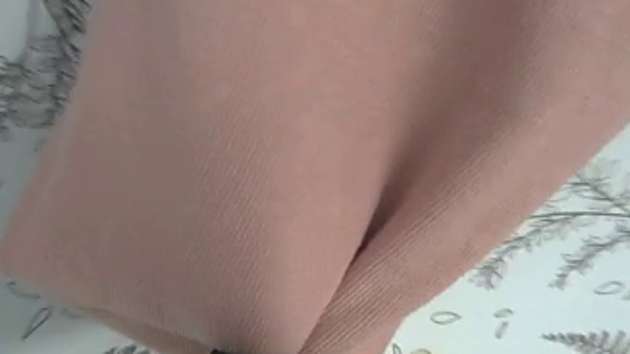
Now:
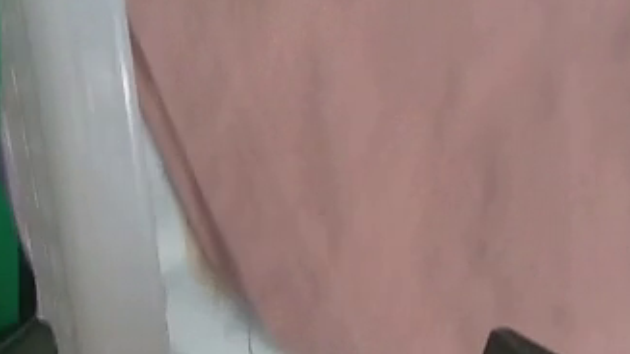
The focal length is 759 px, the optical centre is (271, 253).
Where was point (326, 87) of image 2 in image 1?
out of view
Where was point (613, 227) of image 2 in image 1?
out of view
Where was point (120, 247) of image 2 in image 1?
out of view
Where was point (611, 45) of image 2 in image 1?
out of view
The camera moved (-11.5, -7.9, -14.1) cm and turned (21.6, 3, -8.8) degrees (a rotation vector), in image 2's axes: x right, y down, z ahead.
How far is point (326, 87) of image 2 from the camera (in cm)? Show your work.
Match in image 1: out of view, so can't triangulate
Estimated depth ≈ 23.1 cm
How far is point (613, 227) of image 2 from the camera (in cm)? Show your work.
Match in image 1: out of view, so can't triangulate
Estimated depth ≈ 27.3 cm
